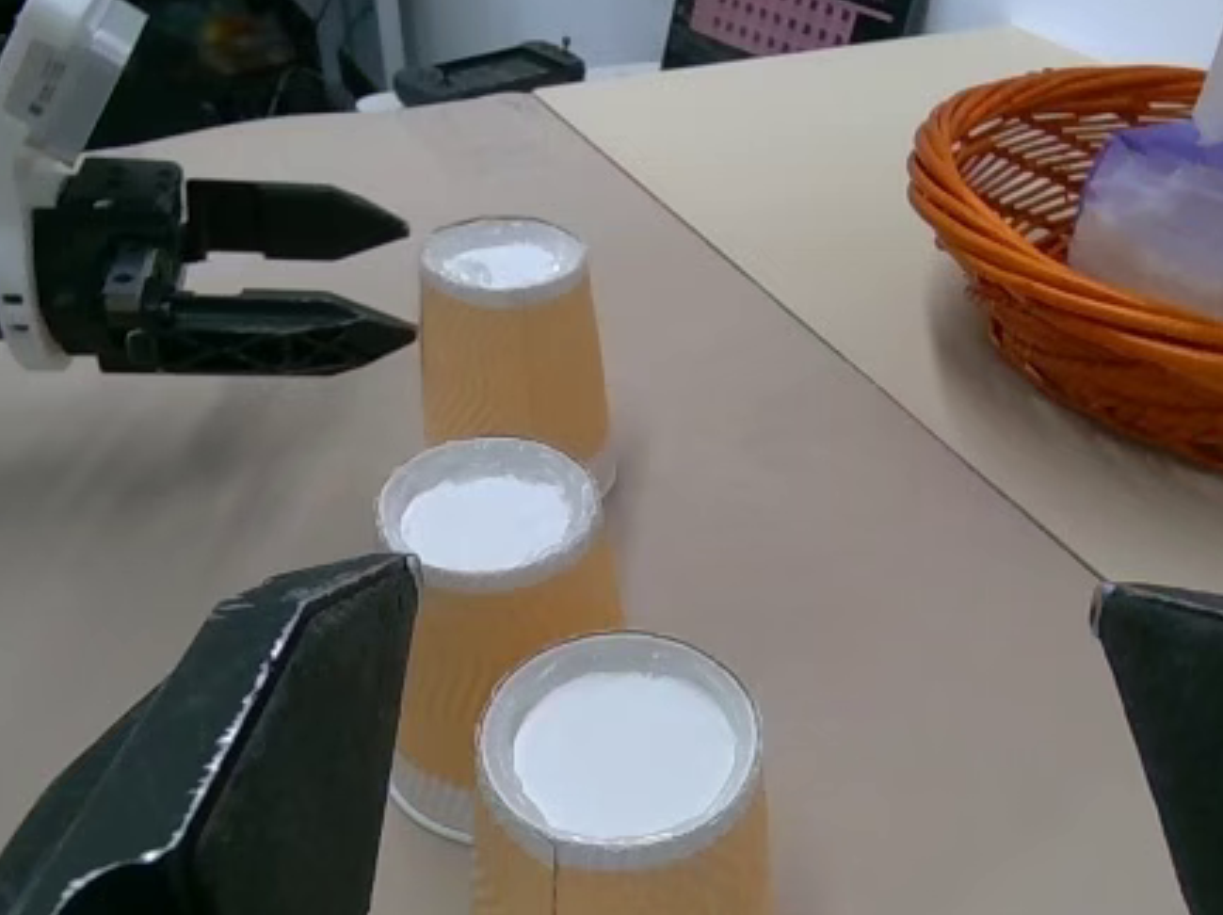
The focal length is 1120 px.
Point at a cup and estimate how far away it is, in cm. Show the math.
Position in the image: (509, 337)
Edge pixels: (422, 354), (600, 354)
Size in pixels = 600 - 422 = 178 px
Physical size ~ 5.7 cm
Depth = focal length * physical size / size in pixels = 1120 * 5.7 / 178 = 35.9 cm
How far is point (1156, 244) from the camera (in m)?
0.442
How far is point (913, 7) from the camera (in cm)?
89.7
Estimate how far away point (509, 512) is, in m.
0.262
